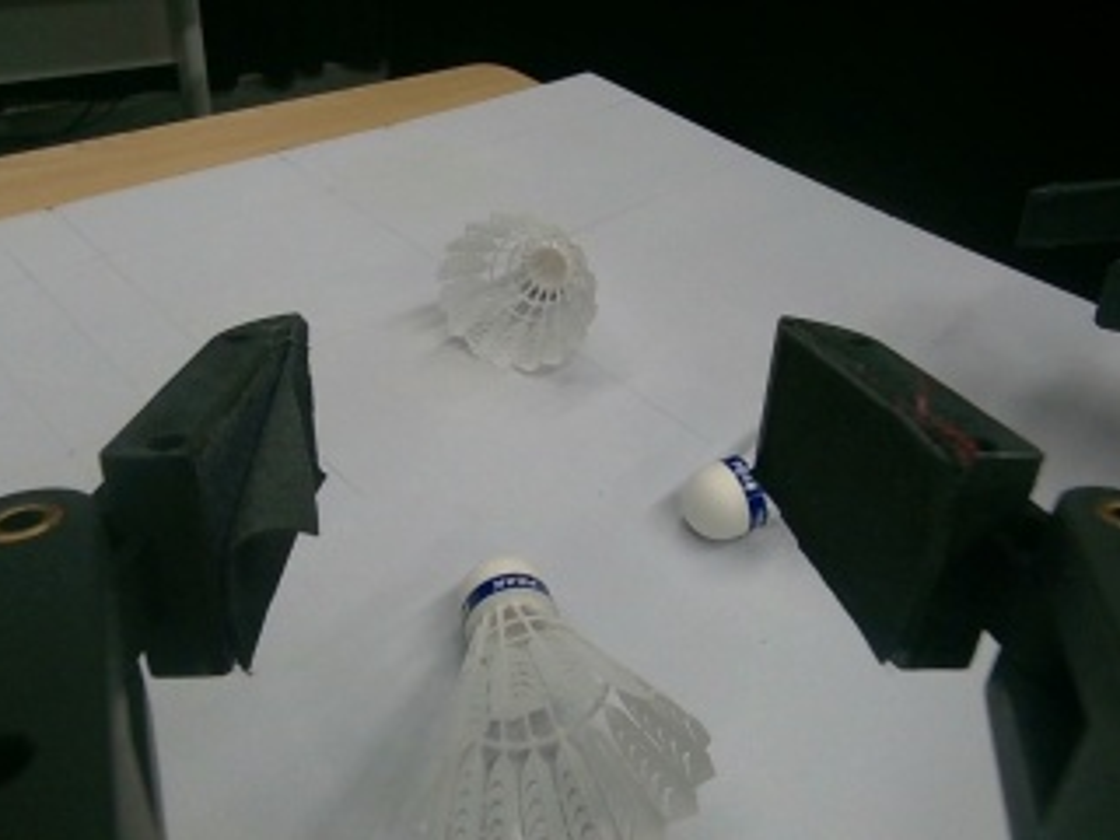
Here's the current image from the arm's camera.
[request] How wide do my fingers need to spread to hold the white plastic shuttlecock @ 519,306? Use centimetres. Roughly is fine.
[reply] 6 cm
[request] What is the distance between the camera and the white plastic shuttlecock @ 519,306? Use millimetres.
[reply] 311 mm
